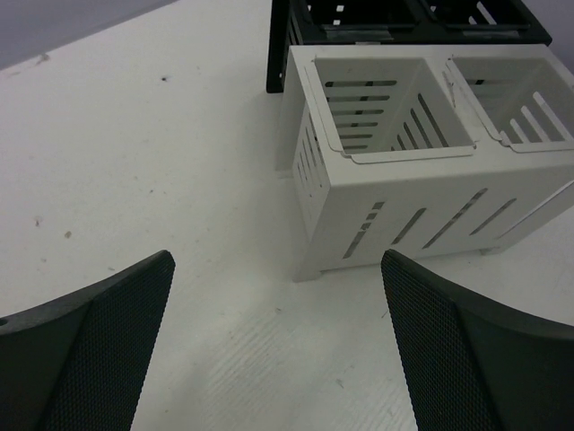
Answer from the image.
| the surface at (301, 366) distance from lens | 243 mm. |
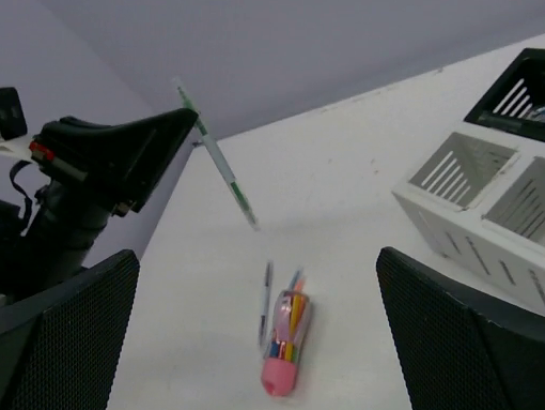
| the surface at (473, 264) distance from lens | 450 mm. |
